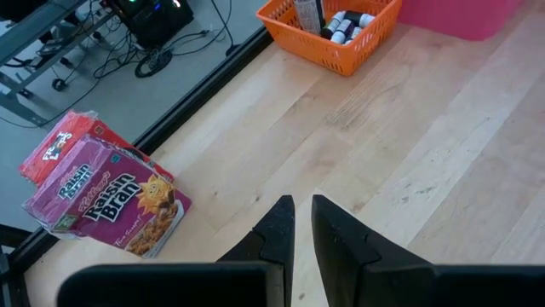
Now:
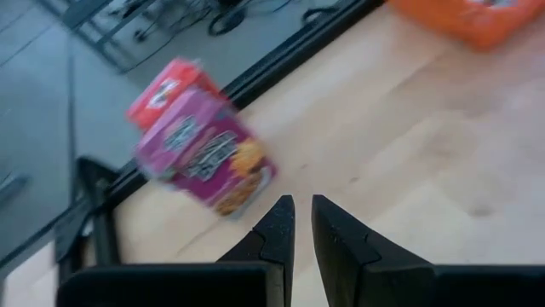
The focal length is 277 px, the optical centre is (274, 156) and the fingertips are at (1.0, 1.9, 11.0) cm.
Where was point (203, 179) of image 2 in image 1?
[107, 222]
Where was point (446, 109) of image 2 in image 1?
[324, 126]
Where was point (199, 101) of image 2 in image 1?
[92, 149]
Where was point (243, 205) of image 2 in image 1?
[160, 241]
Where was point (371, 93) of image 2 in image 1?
[267, 119]
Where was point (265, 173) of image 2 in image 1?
[179, 206]
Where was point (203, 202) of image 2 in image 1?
[113, 245]
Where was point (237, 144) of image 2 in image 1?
[139, 184]
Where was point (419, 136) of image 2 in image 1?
[307, 150]
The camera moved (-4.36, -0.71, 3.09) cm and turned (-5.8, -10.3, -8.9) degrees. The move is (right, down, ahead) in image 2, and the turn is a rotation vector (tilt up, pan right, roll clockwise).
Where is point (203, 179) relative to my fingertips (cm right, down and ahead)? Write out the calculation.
Match in image 1: (107, 222)
Lens distortion: small
With the camera's turn undone = (107, 222) rotated by (5.8, 10.3, 8.9) degrees = (165, 168)
Parallax in x = 165 - 203 = -38 px
Pixels from centre = 165 - 274 = -109 px
Depth = (focal length × move right - pixels from centre × move ahead) / parallax = (277 × (-4.36) - (-109) × 3.09) / (-38) = (-1207.72 - (-336.81)) / (-38) = -870.91 / (-38) = 22.9 cm
Right of the camera = (x - centre x) × depth / focal length = (203 - 274) × 22.9 / 277 = -5.9 cm
Down from the camera = (y - centre y) × depth / focal length = (179 - 156) × 22.9 / 277 = 1.9 cm
Offset = (right, down, depth) - fingertips = (-5.9, 1.9, 22.9) - (1.0, 1.9, 11.0) = (-6.9, 0.0, 11.9) cm
Would the fingertips close on that exact spot? no
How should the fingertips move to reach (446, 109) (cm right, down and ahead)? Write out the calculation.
Match in image 1: (324, 126)
Lens distortion: small
With the camera's turn undone = (324, 126) rotated by (5.8, 10.3, 8.9) degrees = (386, 108)
Parallax in x = 386 - 446 = -60 px
Pixels from centre = 386 - 274 = 112 px
Depth = (focal length × move right - pixels from centre × move ahead) / parallax = (277 × (-4.36) - 112 × 3.09) / (-60) = (-1207.72 - 346.08) / (-60) = -1553.8 / (-60) = 25.9 cm
Right of the camera ≈ 16.2 cm
Down from the camera ≈ -4.4 cm
Offset = (right, down, depth) - fingertips = (16.2, -4.4, 25.9) - (1.0, 1.9, 11.0) = (15.2, -6.3, 14.9) cm
Would the fingertips close on that exact spot? no
